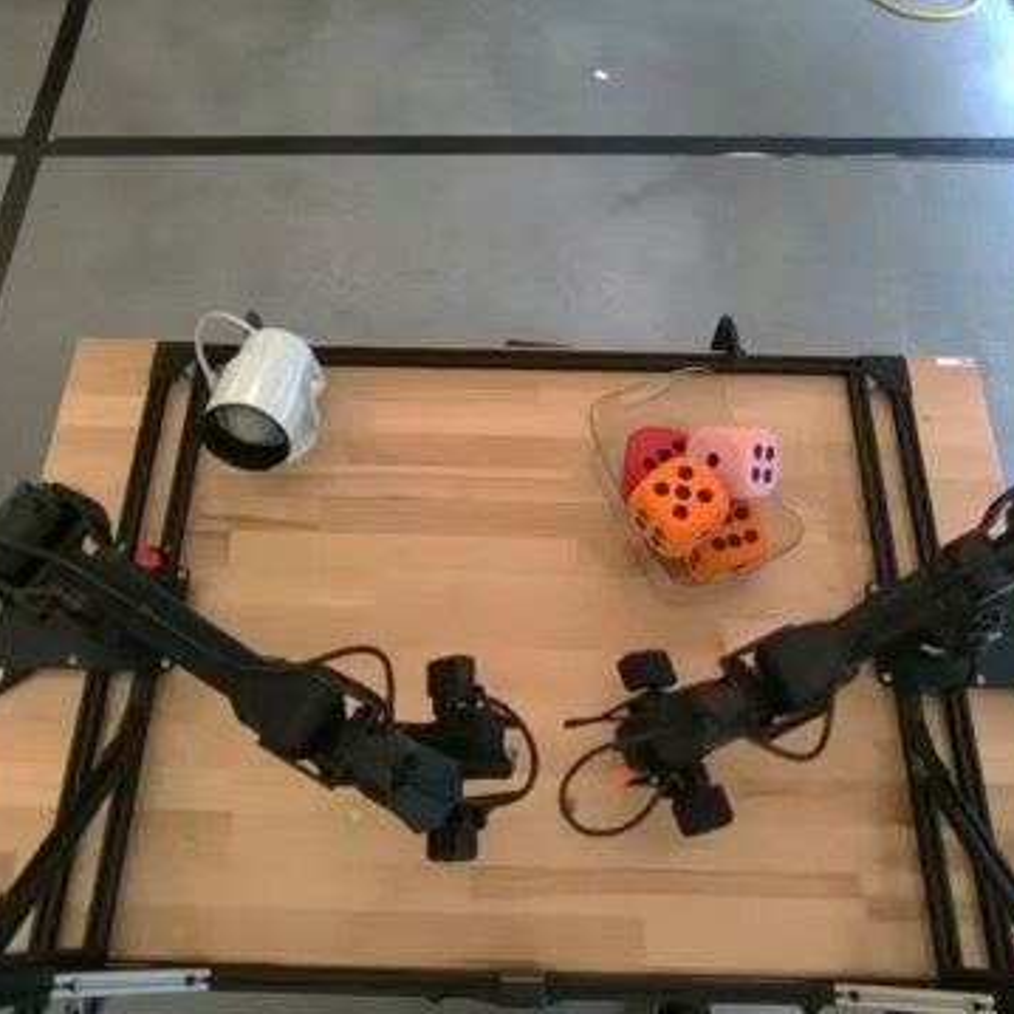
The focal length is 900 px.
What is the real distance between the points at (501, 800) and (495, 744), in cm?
9.9
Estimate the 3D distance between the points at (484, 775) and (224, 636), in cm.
23.9
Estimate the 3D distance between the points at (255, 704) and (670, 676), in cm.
44.2
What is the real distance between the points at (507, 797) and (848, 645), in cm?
33.5
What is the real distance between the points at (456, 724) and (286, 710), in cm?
14.6
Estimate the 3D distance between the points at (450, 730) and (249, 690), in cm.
17.4
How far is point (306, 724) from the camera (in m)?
0.708
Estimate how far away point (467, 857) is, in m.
0.767
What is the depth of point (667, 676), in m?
0.942
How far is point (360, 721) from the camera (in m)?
0.719
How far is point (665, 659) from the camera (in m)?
0.953
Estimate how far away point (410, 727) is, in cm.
77.9
